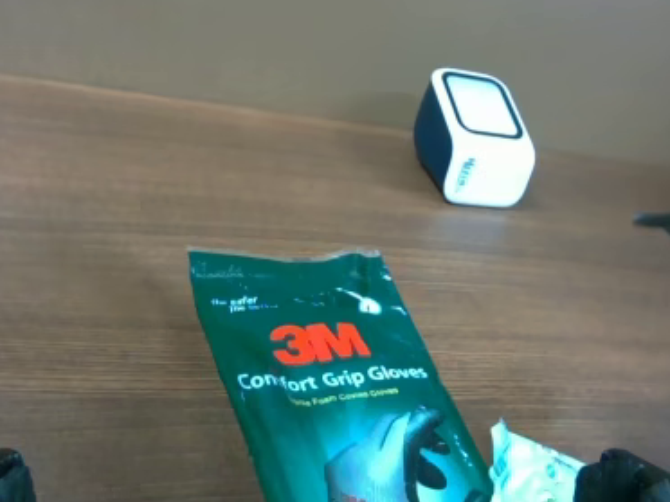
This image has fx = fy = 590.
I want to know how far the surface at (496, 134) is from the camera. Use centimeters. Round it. 55 cm
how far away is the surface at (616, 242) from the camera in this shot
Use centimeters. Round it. 58 cm
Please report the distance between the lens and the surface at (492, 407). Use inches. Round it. 14 in
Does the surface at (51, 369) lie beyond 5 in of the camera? Yes
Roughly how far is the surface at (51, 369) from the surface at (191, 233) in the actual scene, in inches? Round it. 6 in
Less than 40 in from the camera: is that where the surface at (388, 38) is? Yes
